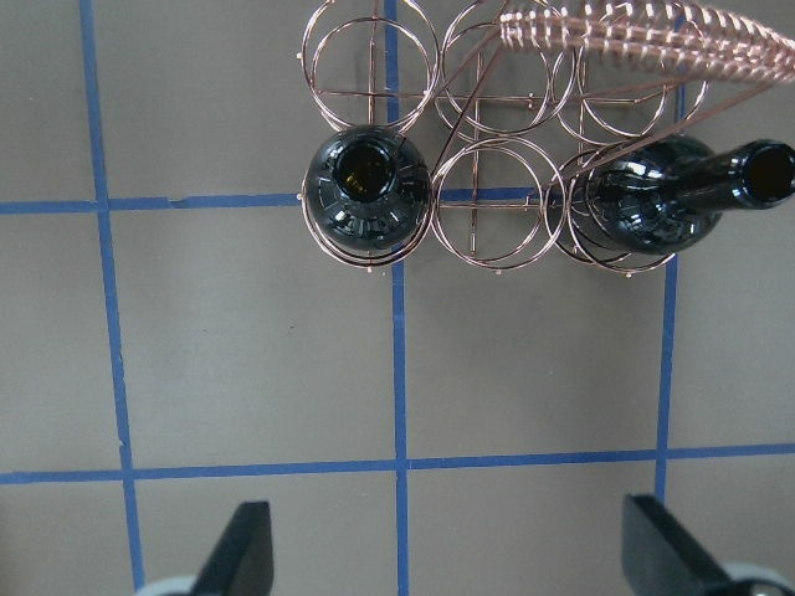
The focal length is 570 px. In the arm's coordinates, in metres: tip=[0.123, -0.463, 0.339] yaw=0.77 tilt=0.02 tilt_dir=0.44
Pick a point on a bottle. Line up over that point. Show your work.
Bottle: pixel (368, 179)
Going straight down, the gripper lands at: (407, 326)
Offset right in the image ≈ -0.022 m
Offset up in the image ≈ 0.099 m
Image right, in the arm's axes = (cos(yaw), sin(yaw)) = (cos(0.77), sin(0.77)) = (0.718, 0.696)
Image up, in the arm's axes = (-sin(yaw), cos(yaw)) = (-0.696, 0.718)
Move = offset right × image right + offset up × image up = -0.022 × (0.718, 0.696) + 0.099 × (-0.696, 0.718) = (-0.085, 0.056) m
Target = tip + move = (0.123, -0.463) + (-0.085, 0.056) = (0.038, -0.407) m
Distance to move = √((-0.085)² + 0.056²) = 0.102 m
Already lined up (within 0.02 m)? 0.102 ≥ 0.02, so no
